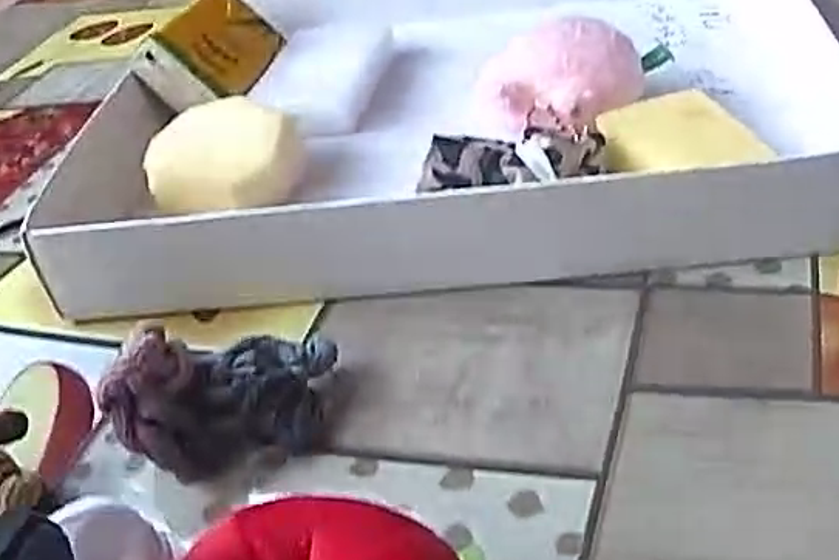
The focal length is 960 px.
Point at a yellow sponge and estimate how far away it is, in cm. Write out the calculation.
Position in the image: (680, 133)
Edge pixels: (605, 139), (744, 124)
Size in pixels = √((744 − 605)² + (139 − 124)²) = 140 px
Actual size ≈ 4.9 cm
Depth = focal length × actual size / size in pixels = 960 × 4.9 / 140 = 33.6 cm
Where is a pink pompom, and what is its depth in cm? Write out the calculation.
Position in the image: (557, 68)
Edge pixels: (479, 78), (642, 74)
Size in pixels = √((642 − 479)² + (78 − 74)²) = 163 px
Actual size ≈ 6.2 cm
Depth = focal length × actual size / size in pixels = 960 × 6.2 / 163 = 36.5 cm
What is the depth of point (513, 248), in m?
0.30
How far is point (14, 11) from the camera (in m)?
0.73
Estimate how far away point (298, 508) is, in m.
0.19
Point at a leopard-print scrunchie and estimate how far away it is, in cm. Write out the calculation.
Position in the image: (487, 164)
Edge pixels: (422, 165), (603, 153)
Size in pixels = √((603 − 422)² + (165 − 153)²) = 181 px
Actual size ≈ 6.1 cm
Depth = focal length × actual size / size in pixels = 960 × 6.1 / 181 = 32.4 cm
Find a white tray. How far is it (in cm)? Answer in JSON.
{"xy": [827, 61], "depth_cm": 33.6}
